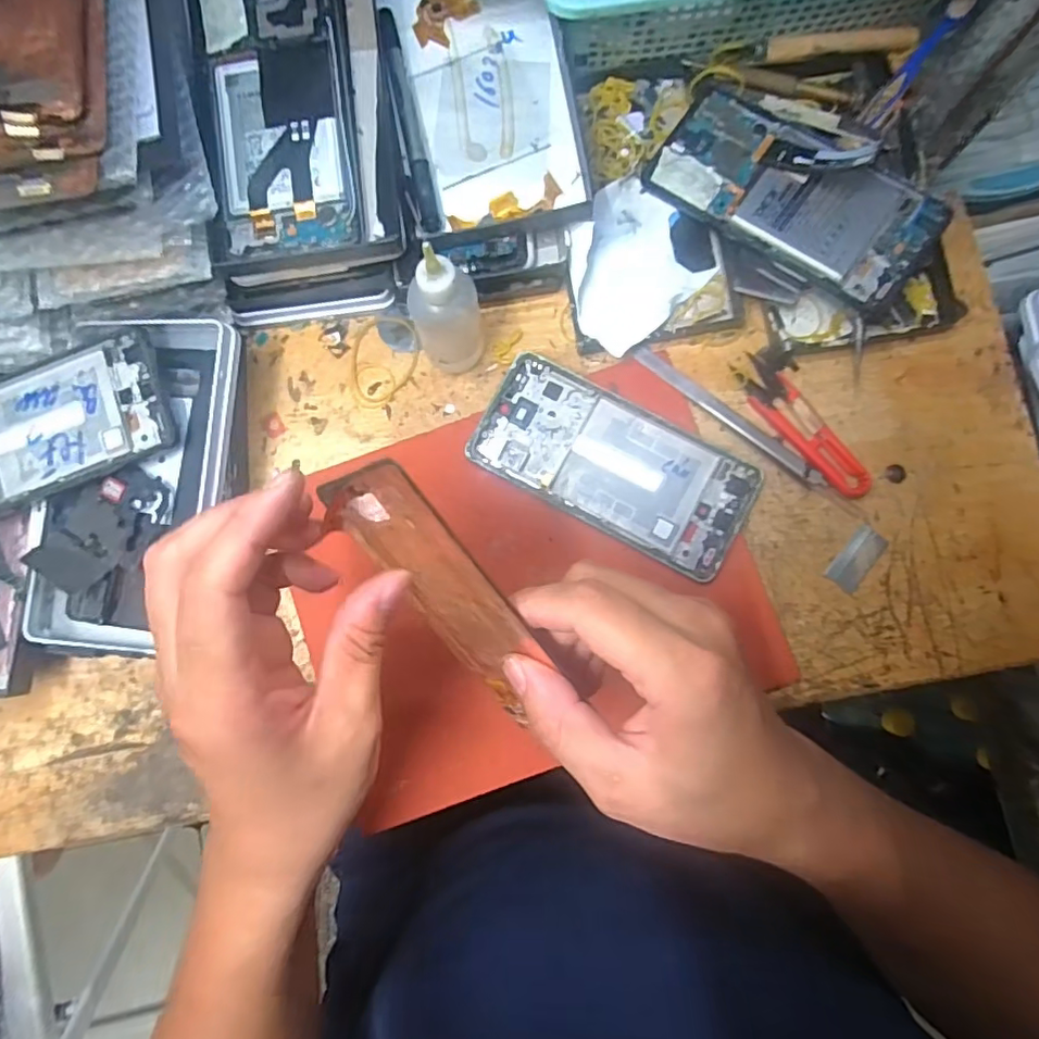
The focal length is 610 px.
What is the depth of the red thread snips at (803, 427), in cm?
35.4
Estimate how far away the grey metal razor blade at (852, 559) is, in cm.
34.3
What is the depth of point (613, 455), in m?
0.343
